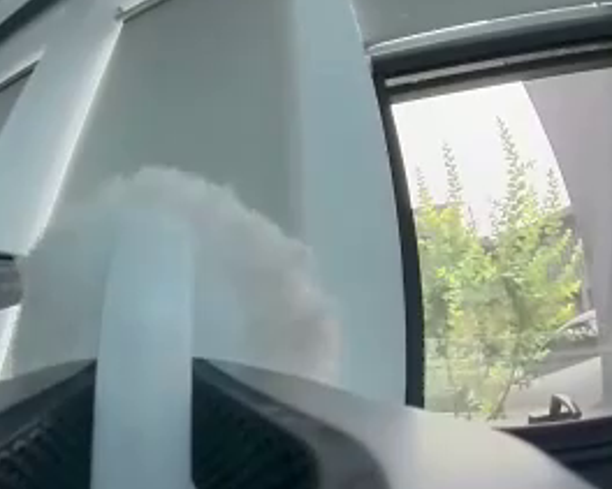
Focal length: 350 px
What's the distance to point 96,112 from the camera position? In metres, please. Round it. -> About 0.92 m.
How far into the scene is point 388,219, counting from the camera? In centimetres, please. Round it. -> It's about 38 cm away.
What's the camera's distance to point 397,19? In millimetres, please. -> 755 mm from the camera.
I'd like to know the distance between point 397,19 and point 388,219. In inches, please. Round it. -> Approximately 24 in.
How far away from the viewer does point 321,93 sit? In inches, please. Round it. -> Roughly 18 in from the viewpoint.
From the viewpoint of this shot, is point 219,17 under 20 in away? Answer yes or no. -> No.
